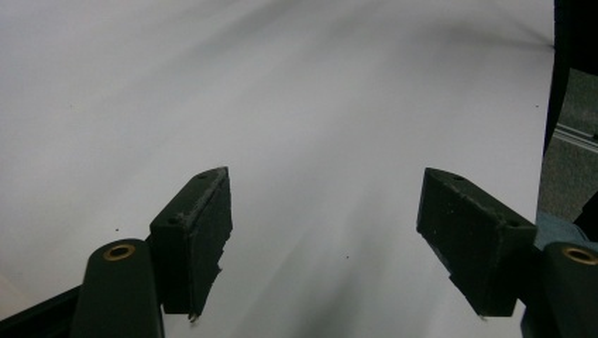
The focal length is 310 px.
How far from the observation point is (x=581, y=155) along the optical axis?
93.3cm

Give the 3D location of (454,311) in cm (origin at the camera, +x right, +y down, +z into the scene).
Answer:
(6.7, 6.1, 13.0)

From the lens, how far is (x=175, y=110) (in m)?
0.20

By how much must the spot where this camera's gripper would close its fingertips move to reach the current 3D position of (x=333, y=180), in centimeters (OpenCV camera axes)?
(0.9, -0.1, 5.6)

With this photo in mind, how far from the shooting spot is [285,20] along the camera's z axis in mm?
272

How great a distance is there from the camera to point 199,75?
220 mm

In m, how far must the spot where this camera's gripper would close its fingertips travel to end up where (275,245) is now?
0.05

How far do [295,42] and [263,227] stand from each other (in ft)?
0.55

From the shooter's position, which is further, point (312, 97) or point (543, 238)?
point (543, 238)

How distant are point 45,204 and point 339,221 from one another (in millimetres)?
147

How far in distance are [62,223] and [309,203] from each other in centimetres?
12.1

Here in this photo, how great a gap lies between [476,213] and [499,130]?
0.15 meters

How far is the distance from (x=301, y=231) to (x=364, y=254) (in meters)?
0.03

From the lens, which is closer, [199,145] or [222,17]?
[199,145]

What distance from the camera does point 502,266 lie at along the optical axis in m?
0.07

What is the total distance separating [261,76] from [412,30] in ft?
0.49

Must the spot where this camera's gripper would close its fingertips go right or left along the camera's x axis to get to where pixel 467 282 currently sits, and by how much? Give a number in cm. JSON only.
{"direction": "right", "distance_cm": 3.4}

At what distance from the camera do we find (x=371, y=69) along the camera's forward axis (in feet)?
0.77

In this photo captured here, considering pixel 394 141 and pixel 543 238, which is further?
pixel 543 238

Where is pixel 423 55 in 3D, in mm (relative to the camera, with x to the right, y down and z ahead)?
(101, -93, 248)

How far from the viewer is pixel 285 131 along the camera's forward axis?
0.19 metres

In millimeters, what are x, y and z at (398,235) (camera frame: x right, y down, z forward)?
(49, 33, 151)

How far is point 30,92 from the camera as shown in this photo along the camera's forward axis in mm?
202

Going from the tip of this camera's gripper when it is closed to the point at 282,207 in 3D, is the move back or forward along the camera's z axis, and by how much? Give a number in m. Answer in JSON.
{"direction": "forward", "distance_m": 0.044}

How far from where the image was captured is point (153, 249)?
0.07m

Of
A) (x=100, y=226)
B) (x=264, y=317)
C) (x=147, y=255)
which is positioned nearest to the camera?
(x=147, y=255)

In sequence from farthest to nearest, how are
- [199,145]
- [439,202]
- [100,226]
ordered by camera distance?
[199,145] > [100,226] > [439,202]
